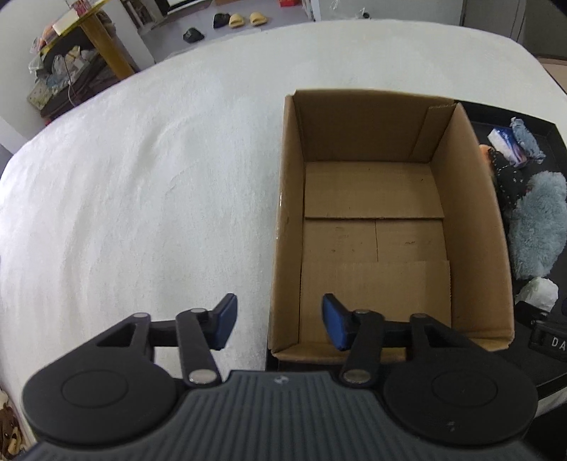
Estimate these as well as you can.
empty cardboard box (x, y) - (471,199)
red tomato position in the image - Not in view.
